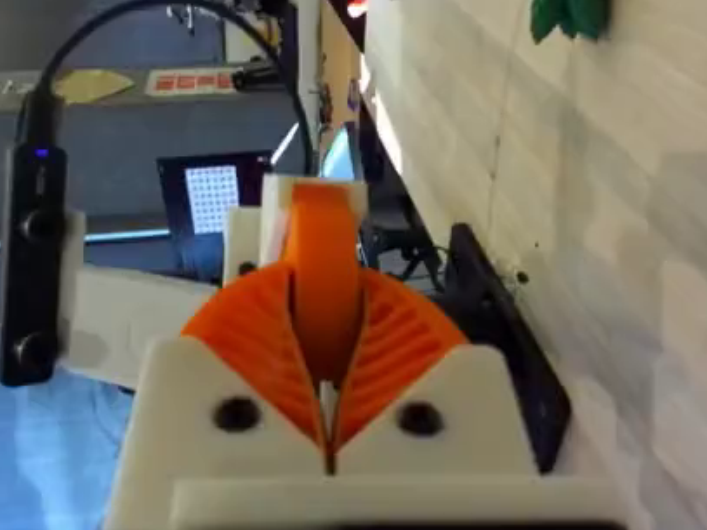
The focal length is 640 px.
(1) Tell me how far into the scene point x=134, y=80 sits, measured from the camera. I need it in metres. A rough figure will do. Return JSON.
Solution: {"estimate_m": 3.26}
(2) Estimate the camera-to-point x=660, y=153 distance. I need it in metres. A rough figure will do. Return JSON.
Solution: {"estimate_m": 0.29}
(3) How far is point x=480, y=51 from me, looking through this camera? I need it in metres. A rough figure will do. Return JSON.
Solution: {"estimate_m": 0.47}
